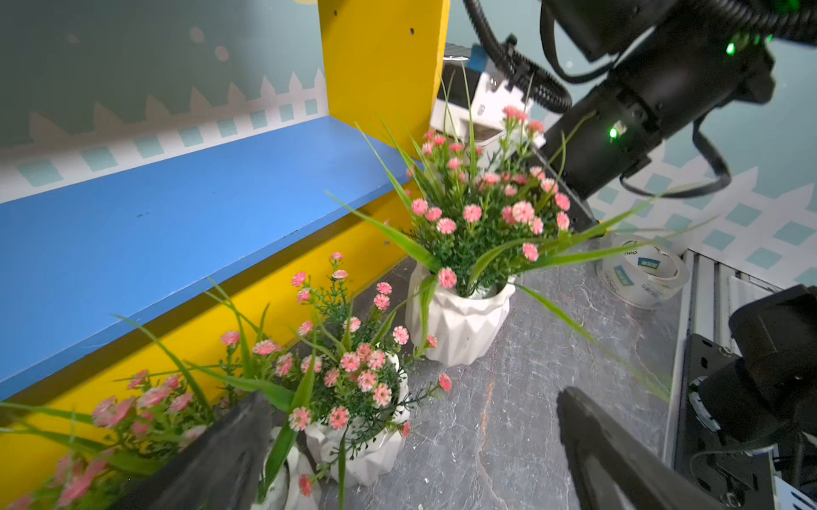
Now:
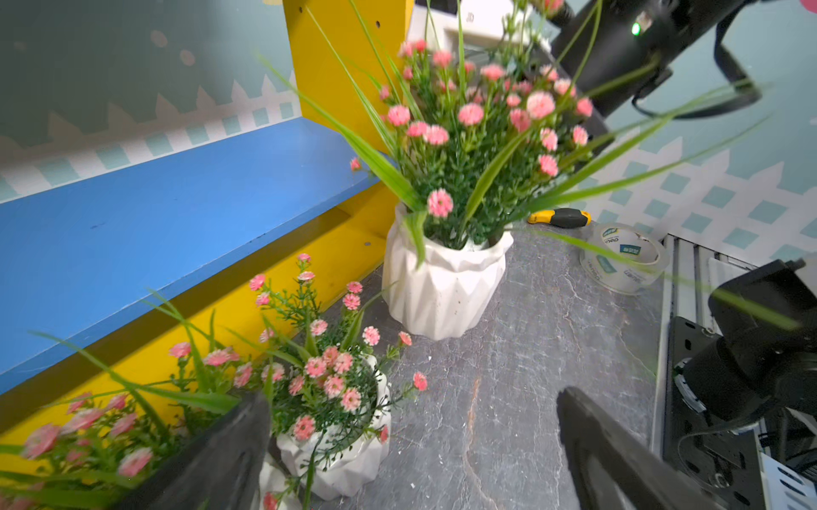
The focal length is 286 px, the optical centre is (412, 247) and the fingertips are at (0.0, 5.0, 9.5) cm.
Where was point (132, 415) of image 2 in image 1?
[185, 395]
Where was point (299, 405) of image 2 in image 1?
[331, 396]
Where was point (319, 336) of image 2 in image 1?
[353, 333]
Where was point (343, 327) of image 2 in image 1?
[372, 325]
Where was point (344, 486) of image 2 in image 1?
[363, 475]
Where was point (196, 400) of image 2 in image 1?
[242, 384]
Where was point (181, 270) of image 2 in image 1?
[223, 260]
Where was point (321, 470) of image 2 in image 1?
[349, 458]
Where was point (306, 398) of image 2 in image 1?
[338, 389]
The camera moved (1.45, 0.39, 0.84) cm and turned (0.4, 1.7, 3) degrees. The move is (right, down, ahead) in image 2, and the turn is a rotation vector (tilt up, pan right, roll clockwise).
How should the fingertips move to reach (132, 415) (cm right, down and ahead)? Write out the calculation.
Match in image 1: (185, 395)
Lens distortion: small
Without the rotation = (185, 395) rotated by (-0.4, -1.7, -3) degrees = (178, 413)
Disparity in x = 178 − 132 = 46 px
Pixels from centre = 178 − 412 = -234 px
Depth = (focal length × move right − pixels from centre × move ahead) ÷ disparity = (286 × 1.45 − (-234) × 0.84) ÷ 46 = (414.7 − (-196.56)) ÷ 46 = 611.26 ÷ 46 = 13.3 cm
Right of the camera ≈ -13.1 cm
Down from the camera ≈ 7.4 cm
From the fingertips = (right, down, depth) − fingertips = (-13.1, 7.4, 13.3) − (0.0, 5.0, 9.5) = (-13.1, 2.4, 3.8) cm
Between the fingers? no
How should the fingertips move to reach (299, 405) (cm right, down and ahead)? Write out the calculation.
Match in image 1: (331, 396)
Lens distortion: small
Without the rotation = (331, 396) rotated by (-0.4, -1.7, -3) degrees = (330, 404)
Disparity in x = 330 − 299 = 31 px
Pixels from centre = 330 − 412 = -82 px
Depth = (focal length × move right − pixels from centre × move ahead) ÷ disparity = (286 × 1.45 − (-82) × 0.84) ÷ 31 = (414.7 − (-68.88)) ÷ 31 = 483.58 ÷ 31 = 15.6 cm
Right of the camera ≈ -6.2 cm
Down from the camera ≈ 8.1 cm
From the fingertips = (right, down, depth) − fingertips = (-6.2, 8.1, 15.6) − (0.0, 5.0, 9.5) = (-6.2, 3.1, 6.1) cm
Between the fingers? no
